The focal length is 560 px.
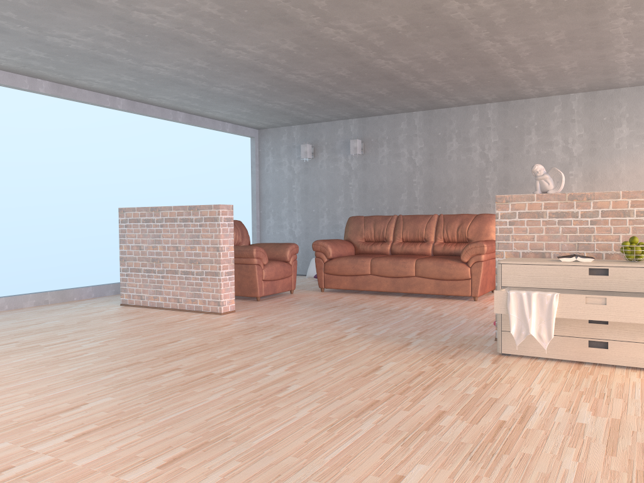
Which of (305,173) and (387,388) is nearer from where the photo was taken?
(387,388)

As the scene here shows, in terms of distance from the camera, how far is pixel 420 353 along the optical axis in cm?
370

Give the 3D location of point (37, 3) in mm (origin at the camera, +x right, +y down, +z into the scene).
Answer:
(-2044, -1710, 4006)

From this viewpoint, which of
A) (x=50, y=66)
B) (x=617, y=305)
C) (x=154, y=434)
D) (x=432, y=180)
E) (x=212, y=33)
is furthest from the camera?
(x=432, y=180)

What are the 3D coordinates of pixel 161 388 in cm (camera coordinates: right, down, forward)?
(-86, 78, 297)

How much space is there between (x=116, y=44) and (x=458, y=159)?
187 inches

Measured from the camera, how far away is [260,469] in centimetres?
198

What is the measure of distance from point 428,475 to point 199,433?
38.3 inches

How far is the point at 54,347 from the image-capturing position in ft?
13.1

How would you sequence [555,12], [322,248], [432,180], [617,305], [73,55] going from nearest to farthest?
[617,305] < [555,12] < [73,55] < [322,248] < [432,180]

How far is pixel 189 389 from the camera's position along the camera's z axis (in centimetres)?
295

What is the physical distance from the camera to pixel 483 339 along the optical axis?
4.11 metres

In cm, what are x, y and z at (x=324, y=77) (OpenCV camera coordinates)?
(3, -181, 615)

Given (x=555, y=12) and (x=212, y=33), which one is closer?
(x=555, y=12)

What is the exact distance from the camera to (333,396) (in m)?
2.80

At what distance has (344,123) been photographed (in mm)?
8699

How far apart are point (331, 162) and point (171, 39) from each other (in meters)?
4.29

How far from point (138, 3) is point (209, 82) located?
2.26 m

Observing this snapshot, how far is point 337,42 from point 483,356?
3.00 metres

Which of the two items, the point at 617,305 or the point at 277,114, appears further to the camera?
the point at 277,114

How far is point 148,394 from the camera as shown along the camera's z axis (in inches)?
113

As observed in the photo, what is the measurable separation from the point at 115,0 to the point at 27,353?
8.36 feet

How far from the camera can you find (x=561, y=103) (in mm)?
7138
